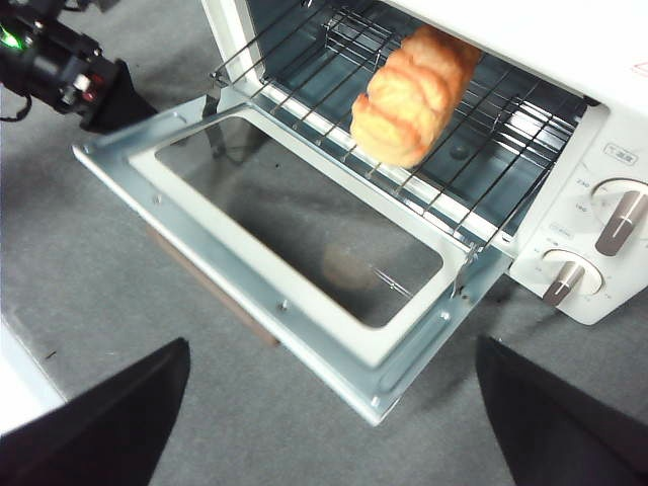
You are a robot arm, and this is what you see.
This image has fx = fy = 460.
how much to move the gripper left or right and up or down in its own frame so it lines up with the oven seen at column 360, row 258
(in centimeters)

right 2.4; down 8.0

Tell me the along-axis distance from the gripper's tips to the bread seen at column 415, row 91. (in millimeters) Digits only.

217

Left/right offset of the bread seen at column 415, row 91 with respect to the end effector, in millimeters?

right 55

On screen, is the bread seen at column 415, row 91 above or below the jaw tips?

above

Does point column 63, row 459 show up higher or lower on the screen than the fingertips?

lower

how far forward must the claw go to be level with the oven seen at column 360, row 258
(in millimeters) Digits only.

248

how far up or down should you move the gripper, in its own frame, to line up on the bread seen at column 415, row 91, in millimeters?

up 55

